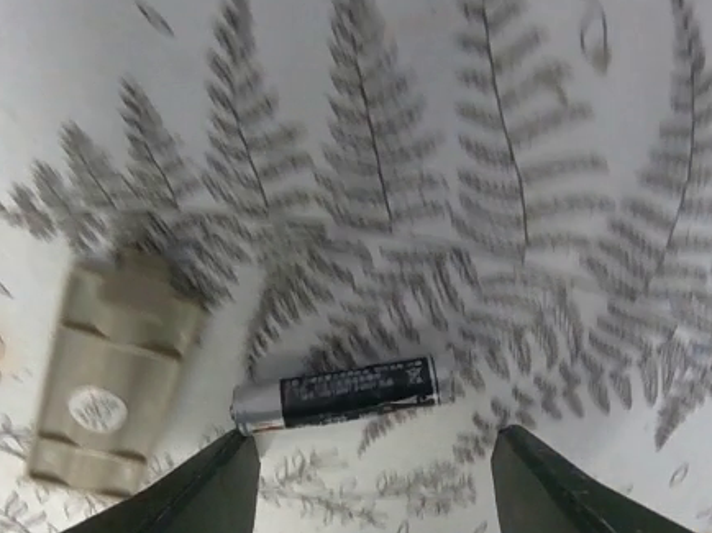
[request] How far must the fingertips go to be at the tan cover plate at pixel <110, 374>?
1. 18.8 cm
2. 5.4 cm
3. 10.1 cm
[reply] 2.
